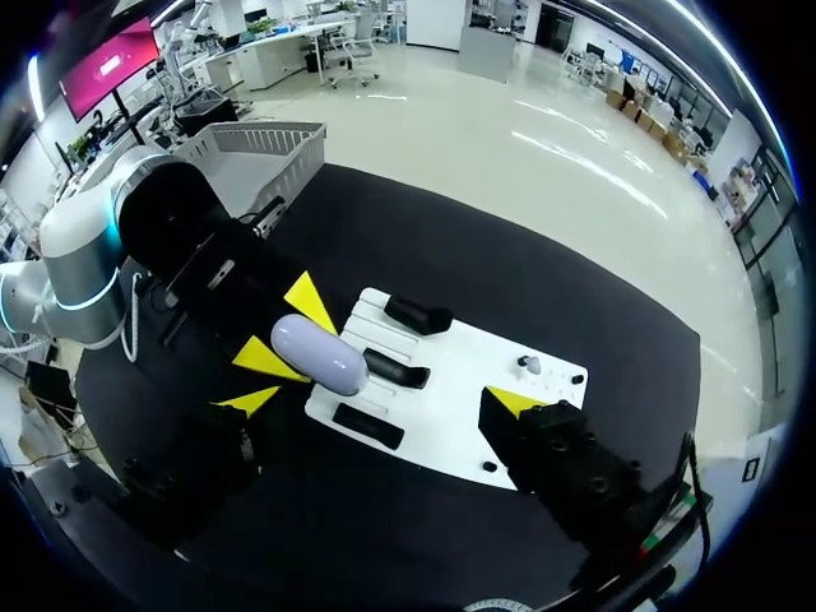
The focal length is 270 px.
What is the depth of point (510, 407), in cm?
8.8
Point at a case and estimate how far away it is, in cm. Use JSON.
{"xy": [319, 357], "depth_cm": 11.2}
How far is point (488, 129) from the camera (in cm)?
183.9
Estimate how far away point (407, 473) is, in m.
0.227
